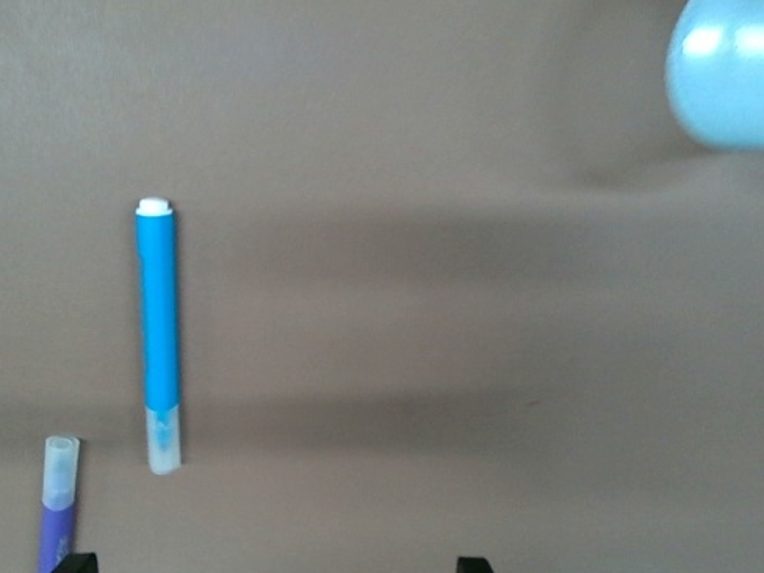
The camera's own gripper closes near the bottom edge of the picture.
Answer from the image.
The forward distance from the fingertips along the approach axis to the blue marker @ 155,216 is 108 millimetres.
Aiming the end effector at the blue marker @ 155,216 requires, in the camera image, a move up.
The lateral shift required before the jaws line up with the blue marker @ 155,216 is 60 millimetres left.
